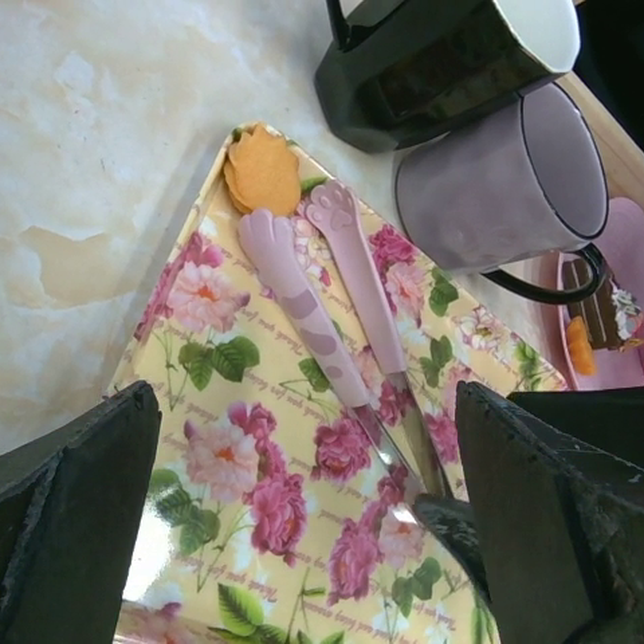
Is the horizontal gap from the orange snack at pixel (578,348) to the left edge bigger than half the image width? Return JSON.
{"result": "yes"}
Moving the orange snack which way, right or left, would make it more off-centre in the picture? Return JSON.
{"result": "right"}
